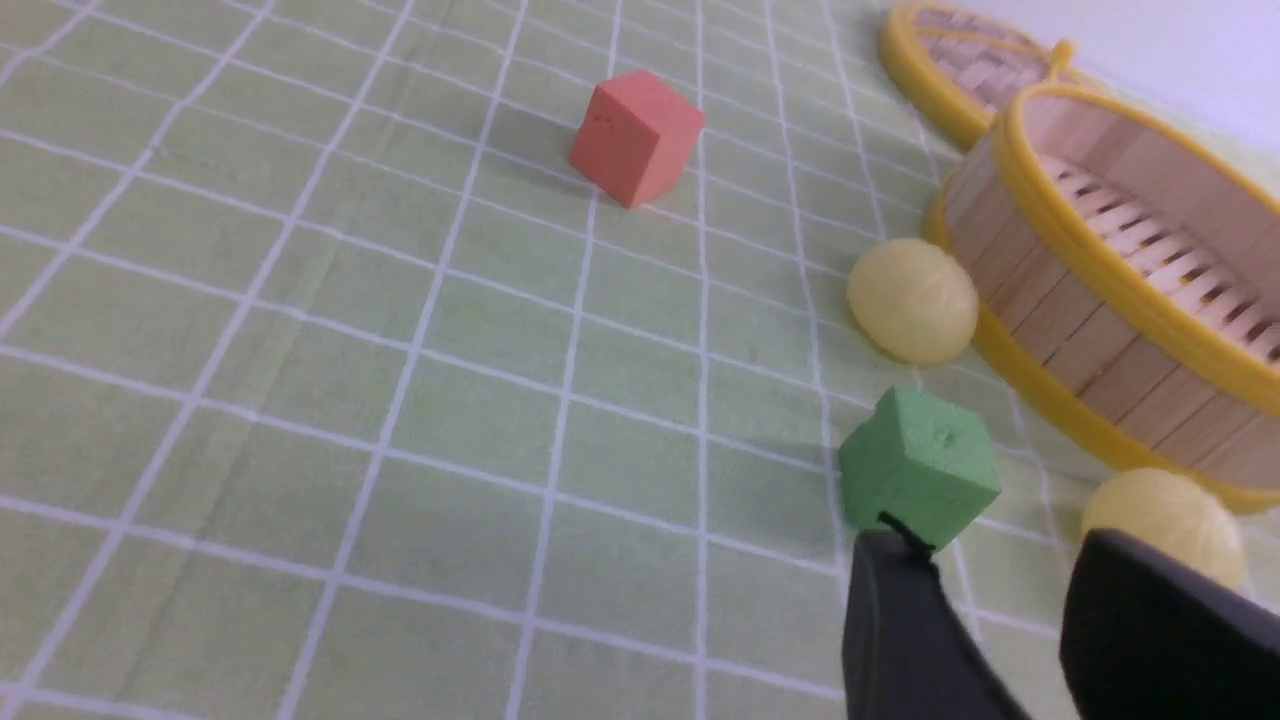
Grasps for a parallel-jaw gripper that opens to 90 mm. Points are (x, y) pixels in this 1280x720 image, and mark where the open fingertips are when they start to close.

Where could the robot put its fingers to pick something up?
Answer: [[861, 394], [949, 588]]

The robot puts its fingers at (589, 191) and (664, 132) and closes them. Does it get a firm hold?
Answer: Yes

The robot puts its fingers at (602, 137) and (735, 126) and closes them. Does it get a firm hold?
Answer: No

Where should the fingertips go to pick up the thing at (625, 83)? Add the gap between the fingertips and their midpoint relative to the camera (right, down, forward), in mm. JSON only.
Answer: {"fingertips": [[576, 120], [682, 198]], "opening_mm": 57, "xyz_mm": [-7, -88, 374]}

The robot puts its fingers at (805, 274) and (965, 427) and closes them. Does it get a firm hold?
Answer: No

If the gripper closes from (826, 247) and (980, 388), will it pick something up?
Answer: Yes

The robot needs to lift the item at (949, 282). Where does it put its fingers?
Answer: [[834, 249], [975, 383]]

